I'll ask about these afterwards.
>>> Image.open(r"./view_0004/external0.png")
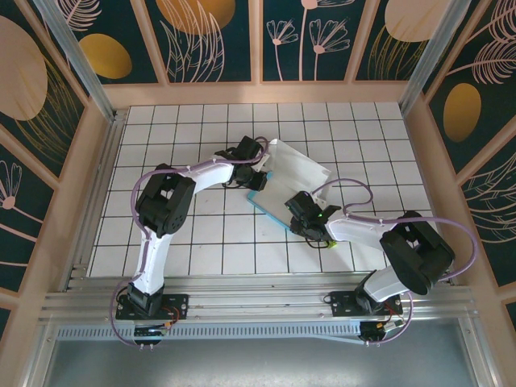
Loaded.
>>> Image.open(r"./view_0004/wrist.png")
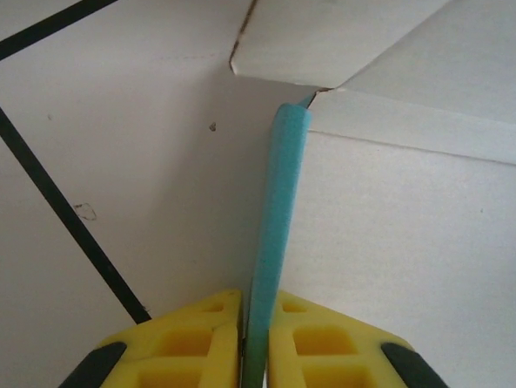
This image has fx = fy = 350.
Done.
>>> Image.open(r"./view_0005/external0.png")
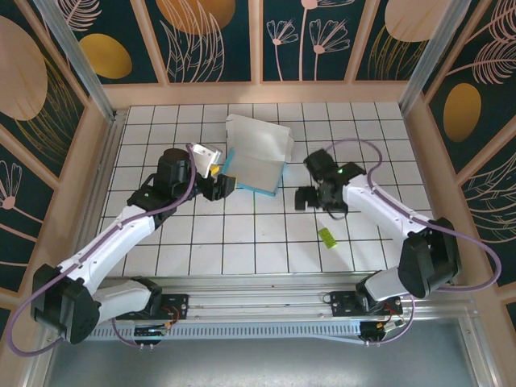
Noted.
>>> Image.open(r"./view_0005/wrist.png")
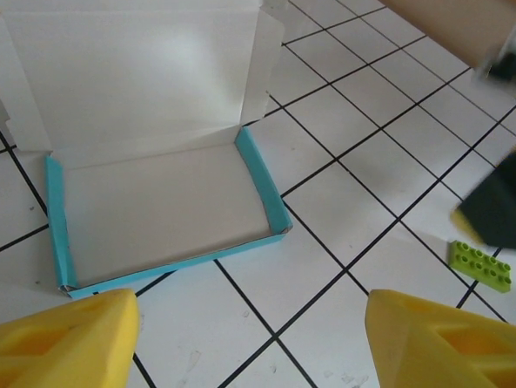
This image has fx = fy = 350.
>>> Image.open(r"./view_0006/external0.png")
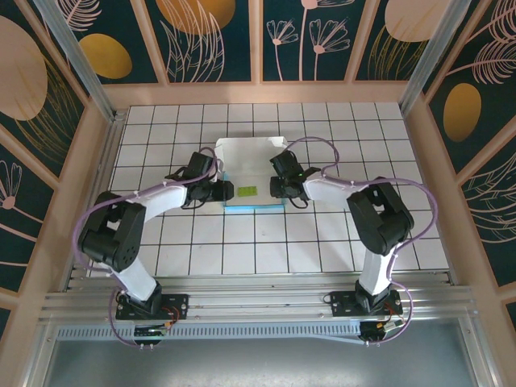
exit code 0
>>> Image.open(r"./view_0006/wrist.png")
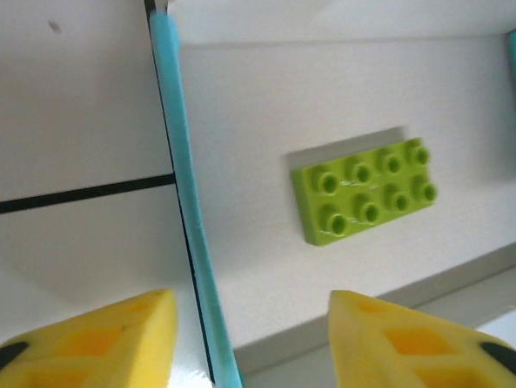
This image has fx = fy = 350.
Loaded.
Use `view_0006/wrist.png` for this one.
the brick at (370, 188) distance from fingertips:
7.9 cm.
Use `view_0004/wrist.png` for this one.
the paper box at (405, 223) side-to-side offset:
Right by 4.9 cm.
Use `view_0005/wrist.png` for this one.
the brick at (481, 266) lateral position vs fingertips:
Right by 24.9 cm.
